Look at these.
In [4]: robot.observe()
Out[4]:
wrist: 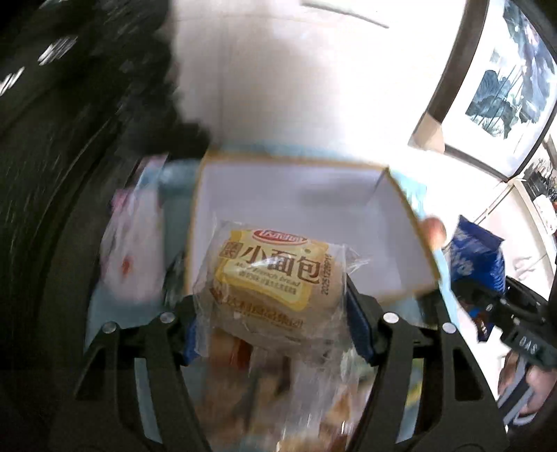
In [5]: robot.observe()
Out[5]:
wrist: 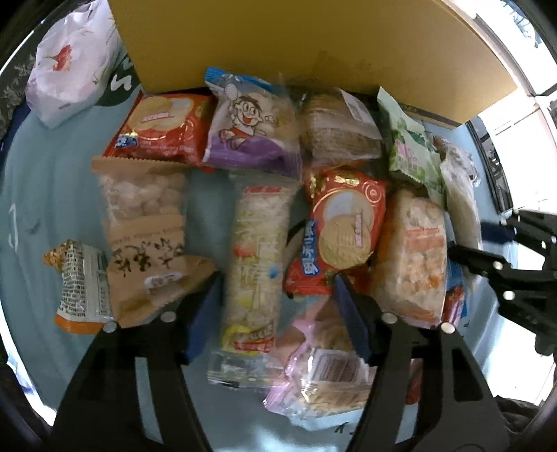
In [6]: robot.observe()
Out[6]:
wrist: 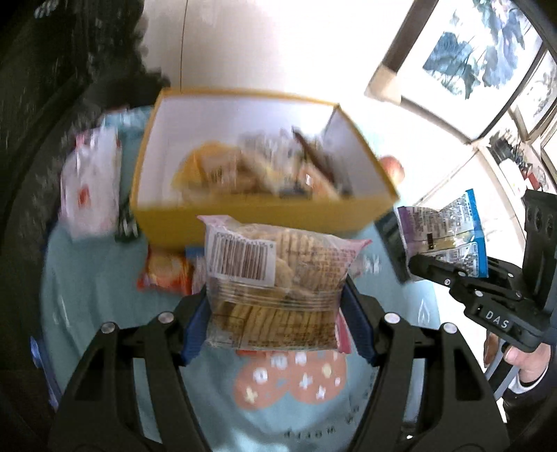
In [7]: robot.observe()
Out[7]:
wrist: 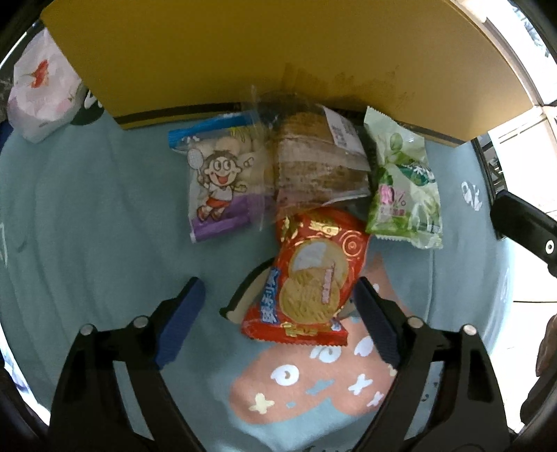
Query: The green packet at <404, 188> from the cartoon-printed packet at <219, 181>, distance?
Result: 104 millimeters
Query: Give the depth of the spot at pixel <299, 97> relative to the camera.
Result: 111 millimeters
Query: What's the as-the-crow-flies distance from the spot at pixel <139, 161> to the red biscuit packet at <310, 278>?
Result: 132 millimeters
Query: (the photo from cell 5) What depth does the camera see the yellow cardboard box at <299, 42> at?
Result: 90 millimeters
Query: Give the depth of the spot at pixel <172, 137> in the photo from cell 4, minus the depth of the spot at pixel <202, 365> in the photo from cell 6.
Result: 136 millimeters
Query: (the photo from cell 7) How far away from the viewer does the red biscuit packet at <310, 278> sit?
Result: 103 millimeters
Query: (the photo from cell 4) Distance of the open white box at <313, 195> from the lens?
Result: 381 millimeters
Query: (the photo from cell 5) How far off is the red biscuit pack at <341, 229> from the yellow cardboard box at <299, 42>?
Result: 112 millimeters
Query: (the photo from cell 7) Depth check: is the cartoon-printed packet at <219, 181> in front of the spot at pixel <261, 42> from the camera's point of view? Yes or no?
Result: no
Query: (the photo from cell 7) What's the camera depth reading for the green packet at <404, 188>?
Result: 111 millimeters
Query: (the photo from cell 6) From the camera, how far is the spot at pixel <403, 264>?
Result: 356 millimeters
